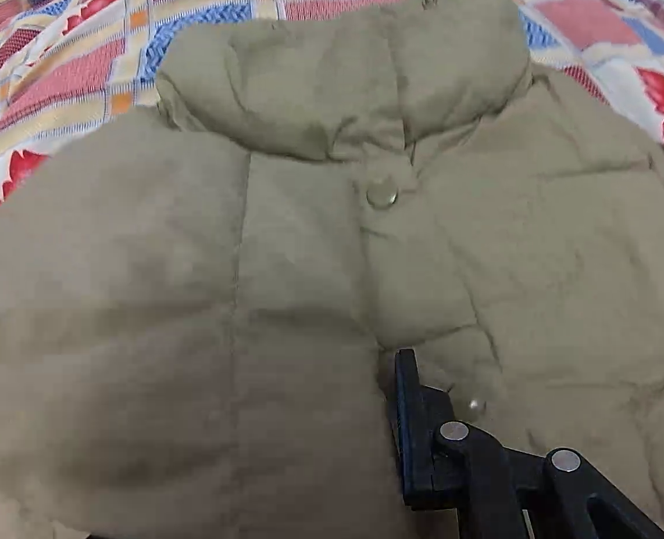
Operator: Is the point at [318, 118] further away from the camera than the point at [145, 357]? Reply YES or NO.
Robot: YES.
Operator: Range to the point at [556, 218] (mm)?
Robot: Approximately 148 millimetres.
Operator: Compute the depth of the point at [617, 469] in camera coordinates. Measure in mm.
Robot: Close to 93 millimetres.
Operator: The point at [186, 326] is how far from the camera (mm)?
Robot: The point at [186, 326] sits about 97 millimetres away.
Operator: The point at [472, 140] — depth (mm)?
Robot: Roughly 169 millimetres from the viewpoint.
